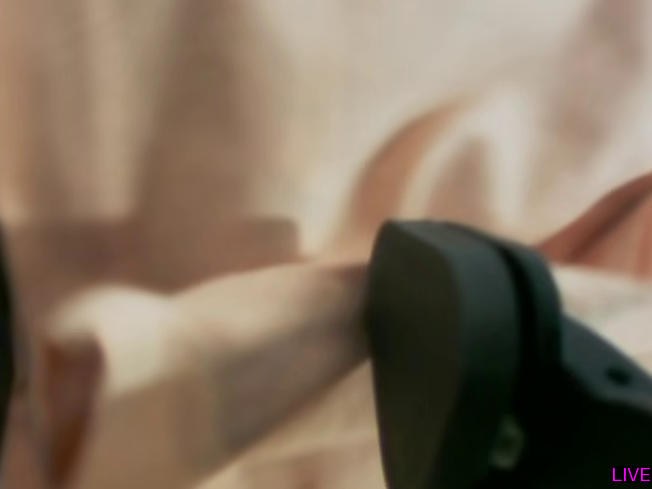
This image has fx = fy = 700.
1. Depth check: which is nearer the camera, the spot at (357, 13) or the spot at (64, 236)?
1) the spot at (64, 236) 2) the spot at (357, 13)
1) the spot at (64, 236)
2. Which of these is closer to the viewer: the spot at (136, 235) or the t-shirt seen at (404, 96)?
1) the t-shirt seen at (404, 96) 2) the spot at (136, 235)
2) the spot at (136, 235)
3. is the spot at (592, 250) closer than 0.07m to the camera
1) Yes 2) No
2) No
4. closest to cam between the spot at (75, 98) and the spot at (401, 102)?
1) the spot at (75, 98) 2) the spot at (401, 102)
1) the spot at (75, 98)
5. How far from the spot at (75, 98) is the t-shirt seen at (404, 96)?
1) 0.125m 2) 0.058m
2) 0.058m
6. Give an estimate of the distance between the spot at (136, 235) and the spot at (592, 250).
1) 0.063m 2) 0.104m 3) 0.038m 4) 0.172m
2) 0.104m
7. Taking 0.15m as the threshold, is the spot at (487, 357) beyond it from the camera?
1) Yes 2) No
2) No
